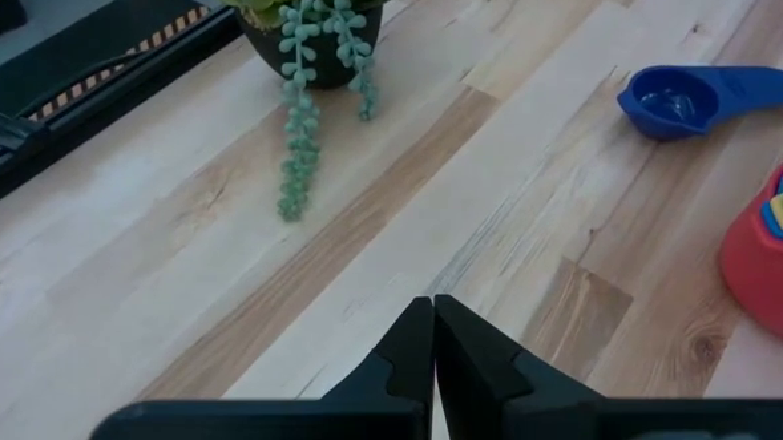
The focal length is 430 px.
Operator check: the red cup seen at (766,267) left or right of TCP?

right

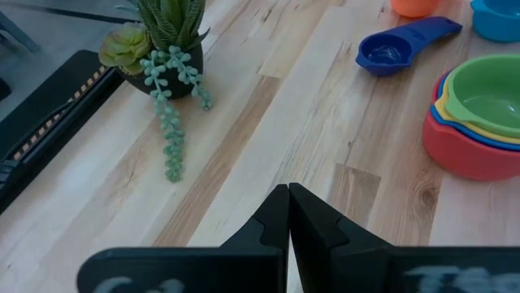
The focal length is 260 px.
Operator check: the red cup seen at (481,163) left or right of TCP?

right

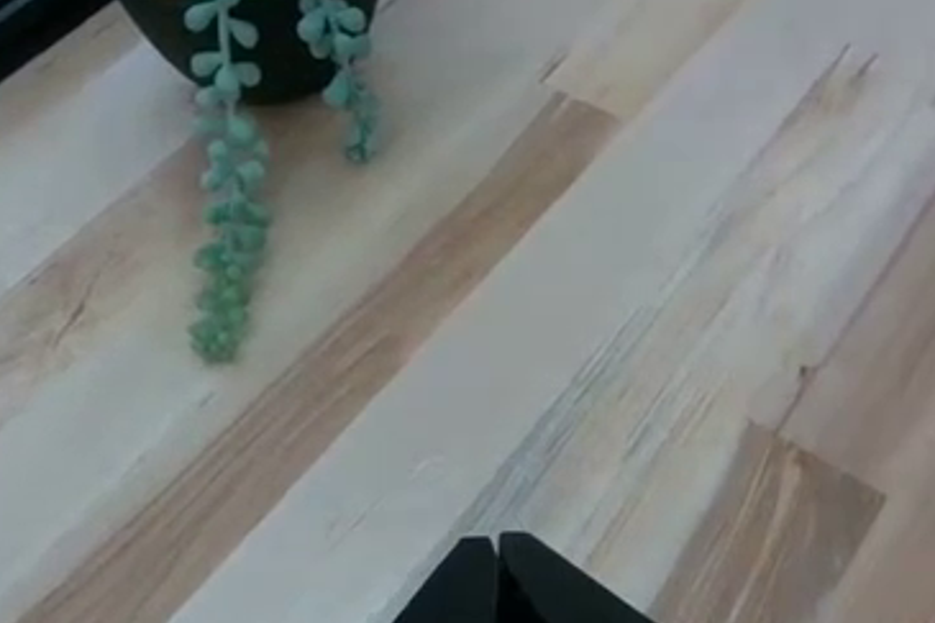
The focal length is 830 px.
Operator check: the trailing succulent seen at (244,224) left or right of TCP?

left

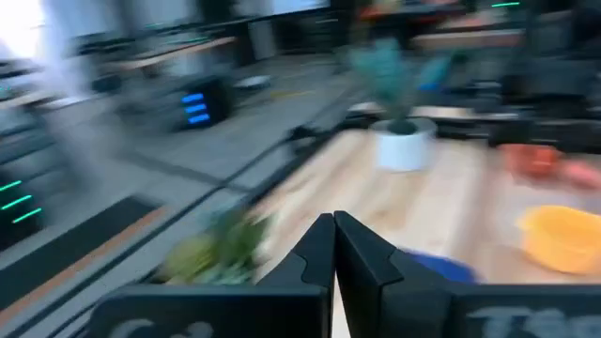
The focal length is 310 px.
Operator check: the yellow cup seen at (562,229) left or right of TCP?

right

